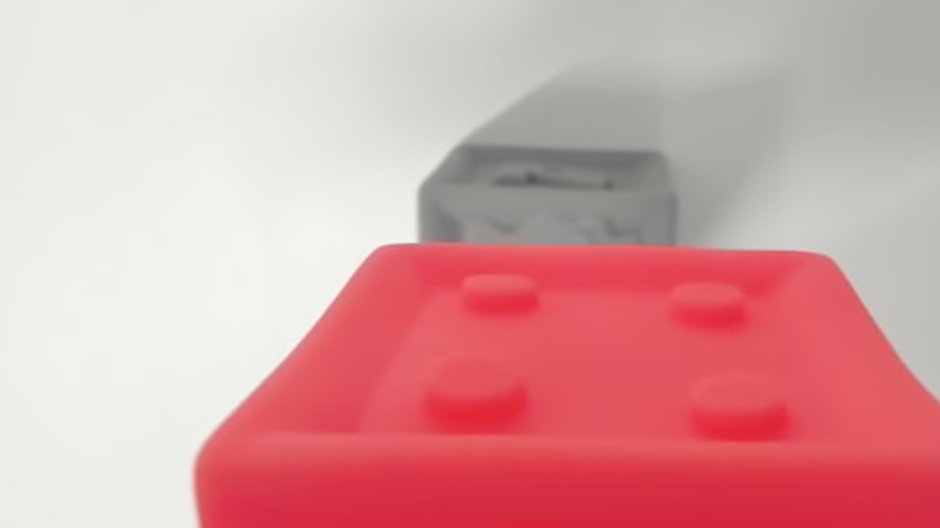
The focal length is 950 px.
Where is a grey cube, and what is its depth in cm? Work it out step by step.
Location: (491, 195)
Edge pixels: (419, 192), (674, 196)
Size in the image = √((674 − 419)² + (196 − 192)²) = 255 px
Physical size ≈ 5.4 cm
Distance = focal length × physical size ÷ size in the image = 950 × 5.4 ÷ 255 = 20.1 cm
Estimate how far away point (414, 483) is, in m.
0.067
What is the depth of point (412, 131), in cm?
24.9
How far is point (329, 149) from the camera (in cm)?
25.1
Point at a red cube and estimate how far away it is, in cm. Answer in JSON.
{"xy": [550, 487], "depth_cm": 6.7}
